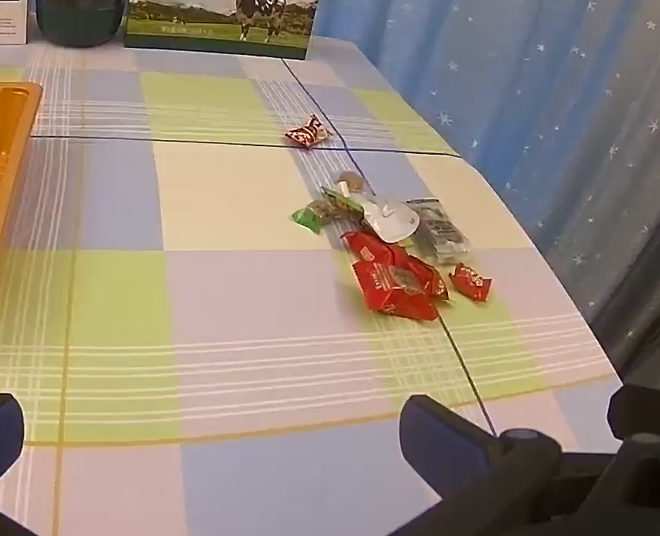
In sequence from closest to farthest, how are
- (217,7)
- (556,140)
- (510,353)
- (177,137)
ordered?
(510,353)
(177,137)
(217,7)
(556,140)

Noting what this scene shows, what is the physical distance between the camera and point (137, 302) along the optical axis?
397mm

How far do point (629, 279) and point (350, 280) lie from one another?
1.199m

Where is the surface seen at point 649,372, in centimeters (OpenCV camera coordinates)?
(82.2, 25.8, 128.6)

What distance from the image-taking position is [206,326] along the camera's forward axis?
400mm

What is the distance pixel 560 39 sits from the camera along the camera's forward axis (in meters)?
1.063

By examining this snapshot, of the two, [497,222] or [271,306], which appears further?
[497,222]

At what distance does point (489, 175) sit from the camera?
1268mm

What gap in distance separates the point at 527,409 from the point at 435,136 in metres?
0.431

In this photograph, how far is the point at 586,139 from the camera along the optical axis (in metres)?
1.201

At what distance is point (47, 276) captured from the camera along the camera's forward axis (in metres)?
0.387

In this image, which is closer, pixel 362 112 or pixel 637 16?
pixel 362 112

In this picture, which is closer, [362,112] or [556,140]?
[362,112]

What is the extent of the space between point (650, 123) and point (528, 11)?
1.240 feet

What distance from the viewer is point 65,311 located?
37.0cm

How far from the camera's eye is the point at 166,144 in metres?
0.566

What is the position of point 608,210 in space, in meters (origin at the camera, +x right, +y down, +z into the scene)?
(0.656, -0.126, 1.231)

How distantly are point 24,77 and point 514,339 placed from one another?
2.016ft

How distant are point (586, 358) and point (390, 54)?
744mm

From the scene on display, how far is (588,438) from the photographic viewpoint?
42.1cm

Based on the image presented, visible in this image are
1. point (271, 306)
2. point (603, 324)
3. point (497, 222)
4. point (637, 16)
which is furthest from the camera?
point (603, 324)

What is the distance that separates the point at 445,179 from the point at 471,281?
200 millimetres

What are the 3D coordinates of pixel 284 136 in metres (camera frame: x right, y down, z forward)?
(-0.049, -0.148, 0.640)
